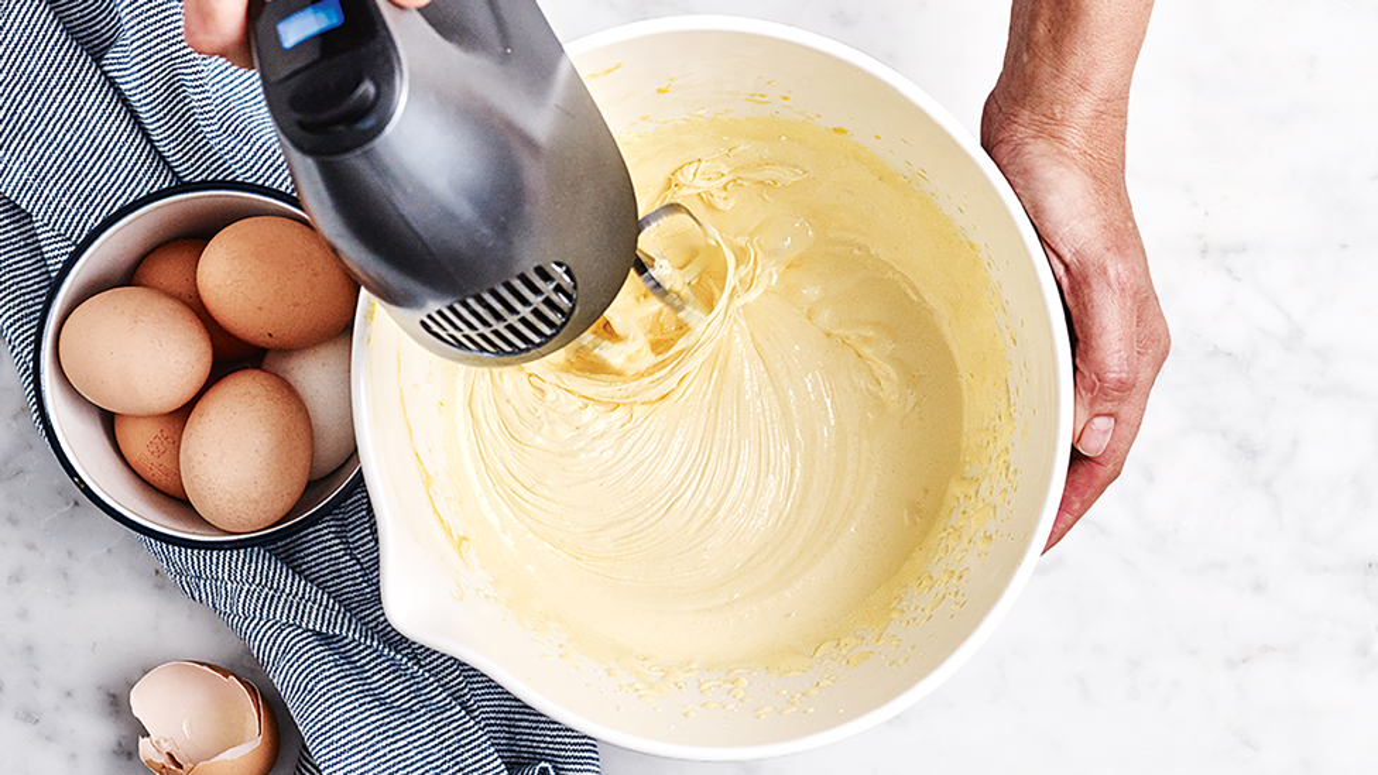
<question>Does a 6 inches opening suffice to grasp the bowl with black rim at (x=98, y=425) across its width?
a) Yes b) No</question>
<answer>a</answer>
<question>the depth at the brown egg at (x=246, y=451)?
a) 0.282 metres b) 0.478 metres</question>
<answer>b</answer>
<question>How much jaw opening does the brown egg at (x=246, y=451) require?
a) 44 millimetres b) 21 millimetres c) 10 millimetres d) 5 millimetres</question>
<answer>a</answer>
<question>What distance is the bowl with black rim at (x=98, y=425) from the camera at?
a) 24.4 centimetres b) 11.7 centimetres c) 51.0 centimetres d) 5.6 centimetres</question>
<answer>c</answer>
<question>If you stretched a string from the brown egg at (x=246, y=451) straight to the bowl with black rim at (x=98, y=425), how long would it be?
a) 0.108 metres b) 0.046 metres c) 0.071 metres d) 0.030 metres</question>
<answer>c</answer>
